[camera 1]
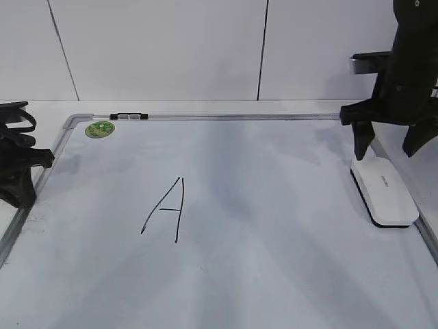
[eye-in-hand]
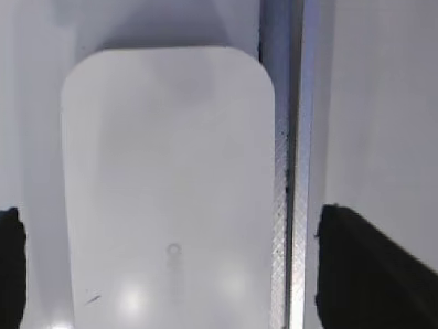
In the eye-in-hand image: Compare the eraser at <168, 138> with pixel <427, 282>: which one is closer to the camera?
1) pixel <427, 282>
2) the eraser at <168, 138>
1
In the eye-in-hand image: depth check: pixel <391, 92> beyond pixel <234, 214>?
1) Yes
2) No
1
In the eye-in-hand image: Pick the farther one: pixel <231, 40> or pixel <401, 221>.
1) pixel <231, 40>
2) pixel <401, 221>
2
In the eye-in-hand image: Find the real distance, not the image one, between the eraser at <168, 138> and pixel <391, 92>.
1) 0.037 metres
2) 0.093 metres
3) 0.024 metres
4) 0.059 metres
2
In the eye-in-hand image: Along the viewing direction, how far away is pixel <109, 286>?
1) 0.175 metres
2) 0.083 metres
1
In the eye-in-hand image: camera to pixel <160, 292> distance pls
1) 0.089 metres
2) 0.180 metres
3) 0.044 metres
2
